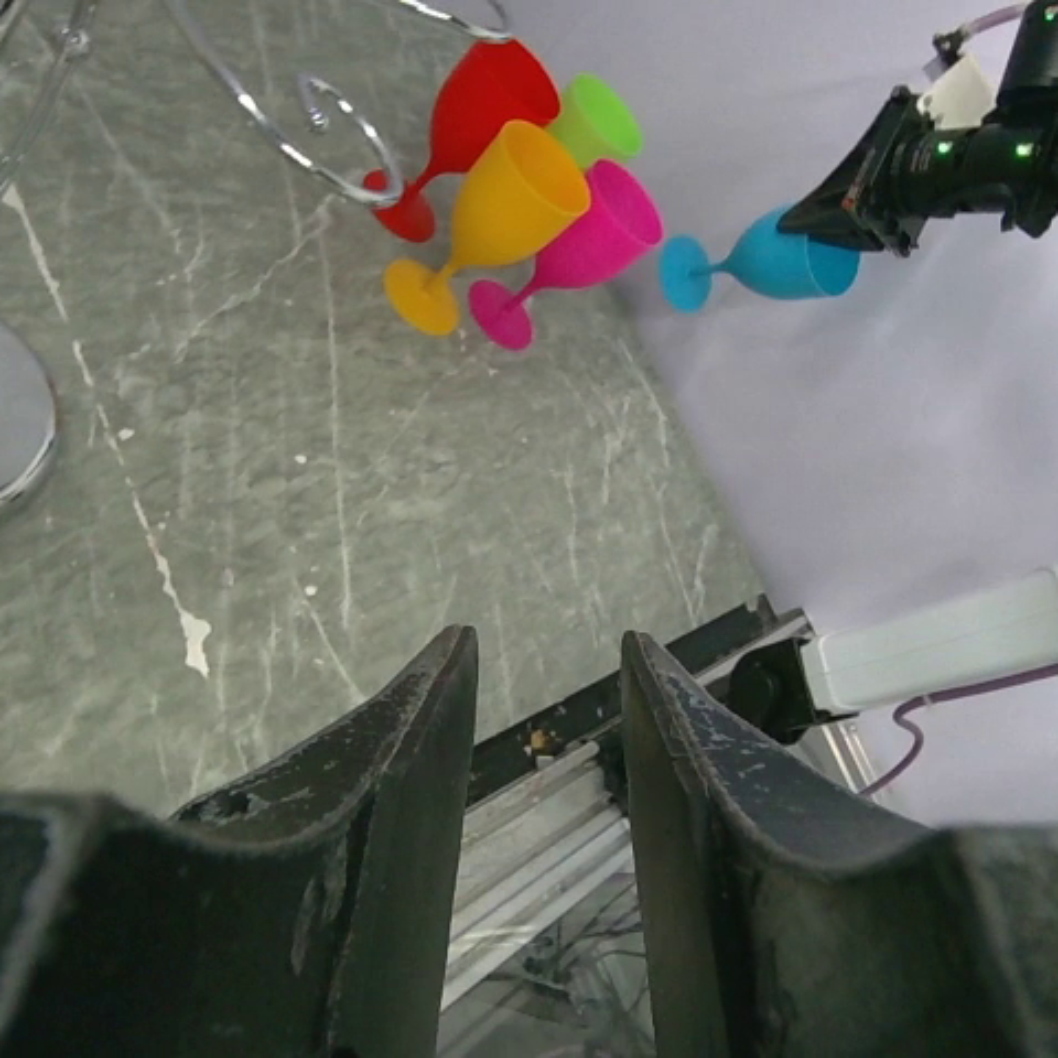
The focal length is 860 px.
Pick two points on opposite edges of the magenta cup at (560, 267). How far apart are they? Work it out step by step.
Actual span ≈ 18.3 cm
Endpoints: (490, 338), (642, 188)
Apparent span = sqrt((642 - 490)^2 + (338 - 188)^2) = 214 px
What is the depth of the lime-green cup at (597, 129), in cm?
70.1
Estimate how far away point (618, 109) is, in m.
0.769
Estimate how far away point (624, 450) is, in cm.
84.6
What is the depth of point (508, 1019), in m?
0.519
